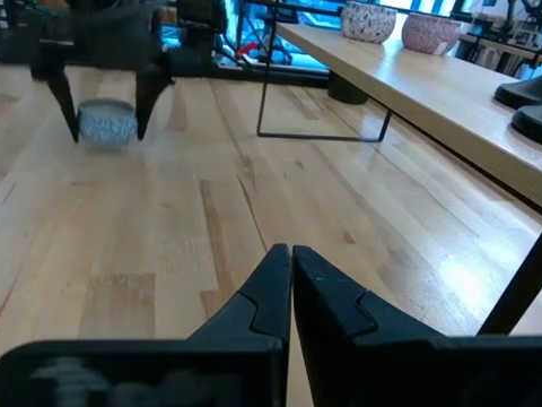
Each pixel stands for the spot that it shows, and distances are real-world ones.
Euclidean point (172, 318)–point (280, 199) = 18.0 centimetres
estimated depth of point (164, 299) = 24.2 centimetres
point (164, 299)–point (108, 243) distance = 7.2 centimetres
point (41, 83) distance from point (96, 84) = 7.8 centimetres
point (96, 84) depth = 58.2 centimetres
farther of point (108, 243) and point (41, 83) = Point (41, 83)
